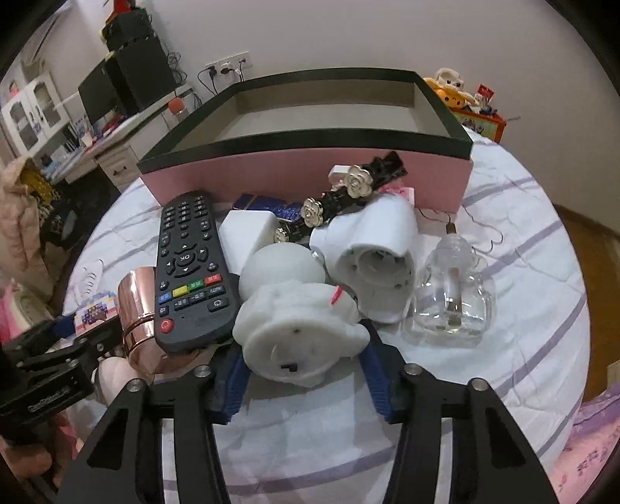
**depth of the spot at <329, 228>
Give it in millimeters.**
Looks like 119 mm.

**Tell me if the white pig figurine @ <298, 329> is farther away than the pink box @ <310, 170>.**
no

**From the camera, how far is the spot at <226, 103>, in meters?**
Its depth is about 0.284 m.

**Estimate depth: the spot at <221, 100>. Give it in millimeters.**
271 mm from the camera.

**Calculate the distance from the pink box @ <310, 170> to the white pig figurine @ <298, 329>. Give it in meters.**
Best guess: 0.110 m.

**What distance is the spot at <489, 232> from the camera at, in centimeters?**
It's roughly 13.5 cm from the lens.

